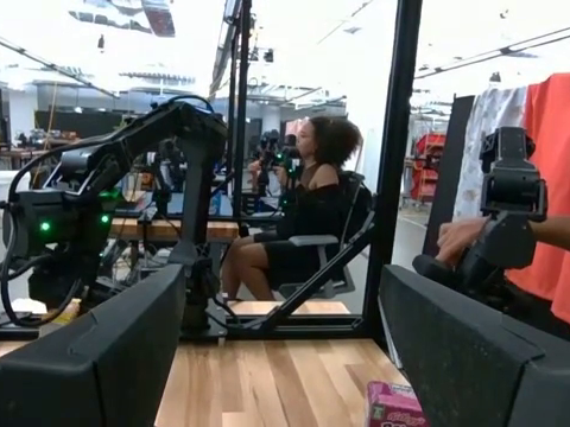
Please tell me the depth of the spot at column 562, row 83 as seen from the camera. Depth: 2.624 meters.
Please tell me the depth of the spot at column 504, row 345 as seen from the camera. Depth: 0.066 meters.
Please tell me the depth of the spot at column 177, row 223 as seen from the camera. Depth: 1.749 meters.
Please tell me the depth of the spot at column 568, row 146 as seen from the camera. Depth: 2.457 meters.
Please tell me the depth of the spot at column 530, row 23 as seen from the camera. Depth: 3.729 meters.
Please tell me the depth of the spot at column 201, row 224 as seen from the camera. Depth: 0.707 meters.
